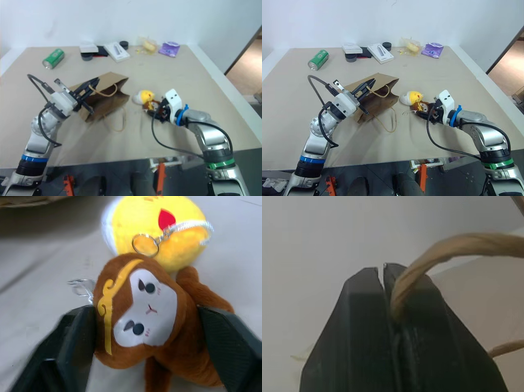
Judging from the image, how far is the surface at (389, 278) from the surface at (398, 334)?
Options: 2.6 centimetres | 1.5 centimetres
1.5 centimetres
Which is the more faraway one, the surface at (327, 249) or the surface at (398, 334)?
Options: the surface at (398, 334) | the surface at (327, 249)
the surface at (327, 249)
Any idea how far the surface at (327, 249) is from the surface at (422, 303)?
Options: 49.7 centimetres | 79.4 centimetres
79.4 centimetres
Tell me if the surface at (389, 278) is nearer to the camera than 10 centimetres.
Options: Yes | No
Yes
What's the distance to the surface at (422, 303) from the camera position?
Options: 3.3 centimetres | 10.8 centimetres | 7.3 centimetres | 4.9 centimetres
7.3 centimetres
Give me the range from the camera to the surface at (278, 220).
Options: 272.1 centimetres | 120.0 centimetres | 79.6 centimetres | 180.7 centimetres
79.6 centimetres
Identify the one closer to the camera: the surface at (280, 290) or the surface at (306, 389).
Options: the surface at (306, 389) | the surface at (280, 290)
the surface at (306, 389)
